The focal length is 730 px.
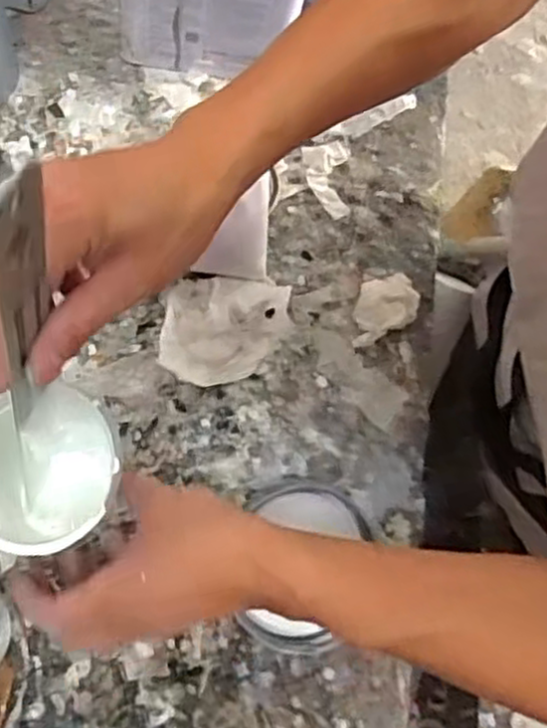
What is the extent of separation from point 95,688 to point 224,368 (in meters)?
0.225

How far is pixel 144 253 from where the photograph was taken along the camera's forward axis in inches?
12.01

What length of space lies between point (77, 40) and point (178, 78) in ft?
0.368

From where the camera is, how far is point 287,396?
0.580m

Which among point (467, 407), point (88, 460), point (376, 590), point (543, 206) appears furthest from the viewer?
point (467, 407)

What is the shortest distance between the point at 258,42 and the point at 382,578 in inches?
18.13

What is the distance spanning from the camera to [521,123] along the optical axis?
166.8 centimetres

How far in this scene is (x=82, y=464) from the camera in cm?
50.6

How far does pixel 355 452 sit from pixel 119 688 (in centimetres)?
22.6

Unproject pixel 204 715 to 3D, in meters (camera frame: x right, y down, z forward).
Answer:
(-0.049, 0.215, 0.512)

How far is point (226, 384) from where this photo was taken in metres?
0.569

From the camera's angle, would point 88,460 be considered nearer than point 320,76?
No

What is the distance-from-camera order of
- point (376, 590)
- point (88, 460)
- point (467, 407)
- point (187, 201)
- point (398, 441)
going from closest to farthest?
point (187, 201) → point (376, 590) → point (88, 460) → point (398, 441) → point (467, 407)

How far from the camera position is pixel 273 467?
1.853 ft

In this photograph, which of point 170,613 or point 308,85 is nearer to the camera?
point 308,85

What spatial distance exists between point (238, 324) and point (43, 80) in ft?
1.013

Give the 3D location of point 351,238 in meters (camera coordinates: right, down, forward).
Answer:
(0.065, -0.111, 0.637)

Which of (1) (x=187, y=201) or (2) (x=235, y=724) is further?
(2) (x=235, y=724)

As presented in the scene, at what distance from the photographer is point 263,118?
0.321m

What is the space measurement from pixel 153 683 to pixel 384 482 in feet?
0.687

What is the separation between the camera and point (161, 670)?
514mm

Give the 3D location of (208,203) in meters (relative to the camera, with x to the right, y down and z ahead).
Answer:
(-0.029, -0.071, 0.314)

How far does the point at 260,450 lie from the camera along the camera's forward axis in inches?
22.27
